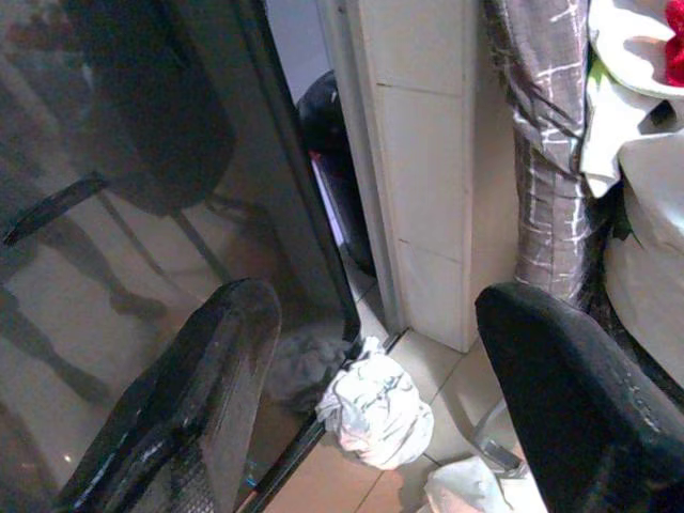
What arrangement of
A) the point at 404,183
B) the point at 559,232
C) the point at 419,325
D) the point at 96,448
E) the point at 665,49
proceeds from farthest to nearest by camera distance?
the point at 419,325 > the point at 404,183 > the point at 559,232 > the point at 665,49 > the point at 96,448

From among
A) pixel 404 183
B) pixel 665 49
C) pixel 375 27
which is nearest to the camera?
pixel 665 49

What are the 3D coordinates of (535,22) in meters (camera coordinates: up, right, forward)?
(0.141, 0.115, 0.259)

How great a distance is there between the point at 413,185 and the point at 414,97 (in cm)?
16.3

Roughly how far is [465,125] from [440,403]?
571mm

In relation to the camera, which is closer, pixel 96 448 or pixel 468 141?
pixel 96 448

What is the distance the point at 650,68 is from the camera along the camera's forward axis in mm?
263

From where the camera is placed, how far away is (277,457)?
0.866 meters

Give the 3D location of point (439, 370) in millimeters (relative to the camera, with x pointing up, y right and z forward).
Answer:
(-234, 193, 889)

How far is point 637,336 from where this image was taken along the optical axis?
0.396 meters

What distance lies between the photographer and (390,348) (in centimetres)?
93.1

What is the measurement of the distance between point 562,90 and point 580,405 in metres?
0.273

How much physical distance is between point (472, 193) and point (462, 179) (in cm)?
2.6

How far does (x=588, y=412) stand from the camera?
6.2 centimetres

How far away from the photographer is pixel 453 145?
54.8cm

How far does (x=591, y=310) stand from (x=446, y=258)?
1.071ft

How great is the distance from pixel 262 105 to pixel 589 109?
395 mm

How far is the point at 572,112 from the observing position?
0.286m

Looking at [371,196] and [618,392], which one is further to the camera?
[371,196]

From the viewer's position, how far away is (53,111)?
35.4 centimetres

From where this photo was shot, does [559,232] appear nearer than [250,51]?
Yes

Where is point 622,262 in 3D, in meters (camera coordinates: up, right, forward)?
(-0.005, 0.239, 0.371)

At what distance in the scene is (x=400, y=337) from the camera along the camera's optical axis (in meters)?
0.945
